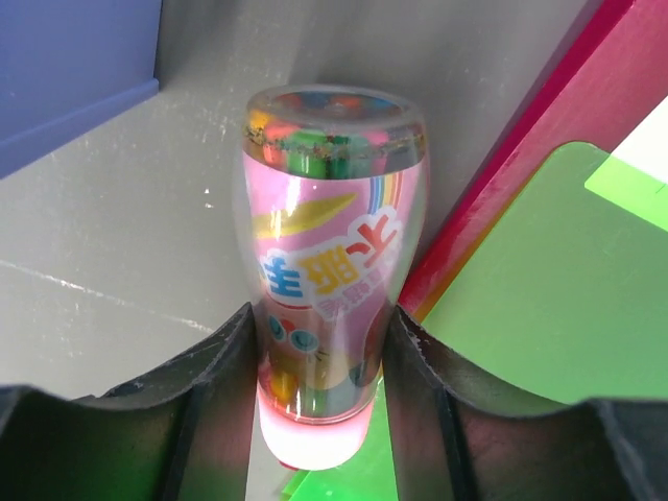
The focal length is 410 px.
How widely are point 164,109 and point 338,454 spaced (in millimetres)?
124

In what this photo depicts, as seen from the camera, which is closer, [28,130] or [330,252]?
[28,130]

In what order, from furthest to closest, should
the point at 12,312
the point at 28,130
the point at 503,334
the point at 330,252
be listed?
1. the point at 12,312
2. the point at 503,334
3. the point at 330,252
4. the point at 28,130

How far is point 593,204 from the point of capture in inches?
4.68

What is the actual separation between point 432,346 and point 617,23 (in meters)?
0.09

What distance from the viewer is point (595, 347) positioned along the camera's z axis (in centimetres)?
14.8

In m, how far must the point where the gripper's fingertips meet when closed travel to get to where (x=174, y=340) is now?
0.07

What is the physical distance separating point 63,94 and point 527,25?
0.11m

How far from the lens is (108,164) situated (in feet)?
0.44

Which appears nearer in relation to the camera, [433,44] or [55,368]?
[433,44]

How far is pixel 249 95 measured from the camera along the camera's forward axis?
0.392 ft

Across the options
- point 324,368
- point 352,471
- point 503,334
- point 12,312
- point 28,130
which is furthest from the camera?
point 352,471

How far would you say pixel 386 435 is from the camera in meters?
0.18

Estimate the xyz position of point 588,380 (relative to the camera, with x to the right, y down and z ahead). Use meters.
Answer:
(0.098, 0.049, 0.157)

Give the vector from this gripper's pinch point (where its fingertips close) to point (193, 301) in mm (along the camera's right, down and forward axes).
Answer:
(-52, -1, 13)

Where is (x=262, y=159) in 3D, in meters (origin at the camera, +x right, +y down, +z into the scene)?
(-0.015, -0.020, 0.087)

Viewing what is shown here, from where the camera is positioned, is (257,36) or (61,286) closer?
(257,36)

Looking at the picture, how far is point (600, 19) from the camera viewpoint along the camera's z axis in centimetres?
10.0

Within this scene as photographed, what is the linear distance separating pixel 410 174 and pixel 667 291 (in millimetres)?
105

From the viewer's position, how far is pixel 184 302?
6.40 inches

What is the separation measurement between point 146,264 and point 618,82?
158 millimetres

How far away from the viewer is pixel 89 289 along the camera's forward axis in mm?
163

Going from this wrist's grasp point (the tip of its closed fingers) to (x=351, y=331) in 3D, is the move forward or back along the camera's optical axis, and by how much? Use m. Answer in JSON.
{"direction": "back", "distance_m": 0.040}

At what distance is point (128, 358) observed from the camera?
7.17 inches

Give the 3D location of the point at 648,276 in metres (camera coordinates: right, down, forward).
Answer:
(0.101, 0.007, 0.130)

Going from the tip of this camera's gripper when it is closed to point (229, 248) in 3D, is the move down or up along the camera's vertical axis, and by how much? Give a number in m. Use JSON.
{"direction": "up", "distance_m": 0.022}

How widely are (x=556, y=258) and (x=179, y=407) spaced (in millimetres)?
118
